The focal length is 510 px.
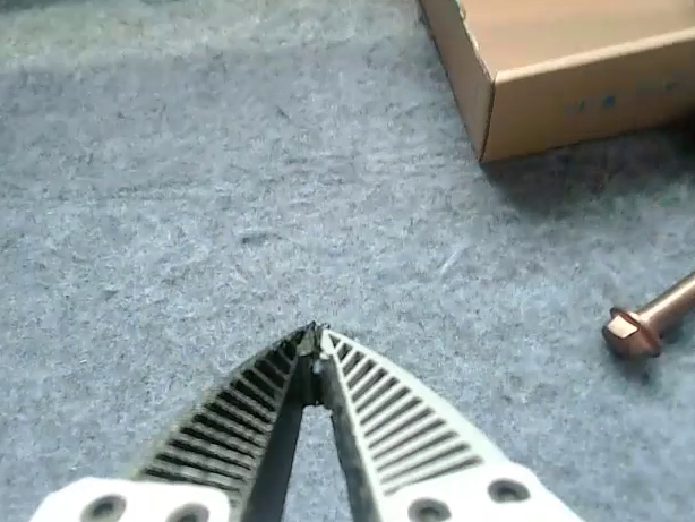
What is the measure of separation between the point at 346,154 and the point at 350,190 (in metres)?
0.020

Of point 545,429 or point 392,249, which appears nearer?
point 545,429

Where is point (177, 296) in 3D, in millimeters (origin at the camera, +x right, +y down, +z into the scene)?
(-72, 15, 216)

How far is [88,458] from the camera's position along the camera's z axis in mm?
195

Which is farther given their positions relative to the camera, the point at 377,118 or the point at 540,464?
the point at 377,118

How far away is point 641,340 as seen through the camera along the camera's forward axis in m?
0.165

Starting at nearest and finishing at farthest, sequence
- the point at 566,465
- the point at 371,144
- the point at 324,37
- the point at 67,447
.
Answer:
1. the point at 566,465
2. the point at 67,447
3. the point at 371,144
4. the point at 324,37

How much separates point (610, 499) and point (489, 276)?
82mm

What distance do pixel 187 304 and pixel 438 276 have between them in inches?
4.11

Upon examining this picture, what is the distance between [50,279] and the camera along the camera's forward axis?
231 mm

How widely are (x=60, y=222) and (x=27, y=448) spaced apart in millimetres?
102

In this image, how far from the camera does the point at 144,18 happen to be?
29.5 cm

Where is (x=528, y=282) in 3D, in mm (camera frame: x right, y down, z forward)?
(68, 8, 193)

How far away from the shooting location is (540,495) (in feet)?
0.240

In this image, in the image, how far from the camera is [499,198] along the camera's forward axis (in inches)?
8.26

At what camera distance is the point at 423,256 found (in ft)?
0.671

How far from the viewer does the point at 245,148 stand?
0.797 feet

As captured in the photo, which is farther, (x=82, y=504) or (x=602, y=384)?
(x=602, y=384)

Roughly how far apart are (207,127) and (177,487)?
0.207 m

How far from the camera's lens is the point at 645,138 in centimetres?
21.0

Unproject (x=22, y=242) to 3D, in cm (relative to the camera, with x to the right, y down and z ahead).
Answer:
(-15.4, -0.9, 24.3)

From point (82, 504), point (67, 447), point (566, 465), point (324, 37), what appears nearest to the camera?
point (82, 504)

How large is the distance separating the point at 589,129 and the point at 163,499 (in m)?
0.201
